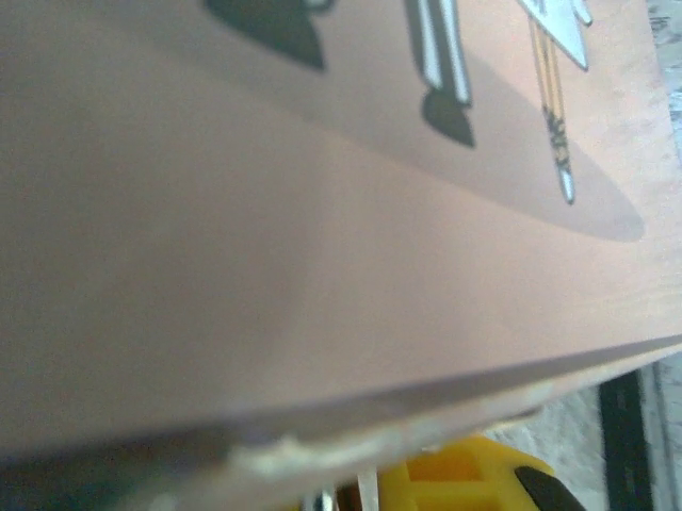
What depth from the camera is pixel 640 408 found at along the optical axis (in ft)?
1.431

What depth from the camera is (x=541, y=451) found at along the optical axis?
304 millimetres

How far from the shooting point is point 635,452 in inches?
16.62

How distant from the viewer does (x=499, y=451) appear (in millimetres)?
63

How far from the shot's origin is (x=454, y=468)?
0.208ft

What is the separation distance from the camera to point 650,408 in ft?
1.581

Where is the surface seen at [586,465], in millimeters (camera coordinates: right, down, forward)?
(226, 198, 389)

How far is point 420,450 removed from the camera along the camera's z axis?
70mm

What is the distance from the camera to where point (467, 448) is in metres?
0.066

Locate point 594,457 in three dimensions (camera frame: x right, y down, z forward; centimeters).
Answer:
(24.8, 20.2, 41.4)

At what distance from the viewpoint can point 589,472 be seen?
15.55 inches

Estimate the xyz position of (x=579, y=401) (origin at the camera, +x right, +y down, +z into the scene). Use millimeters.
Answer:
(227, 142, 403)
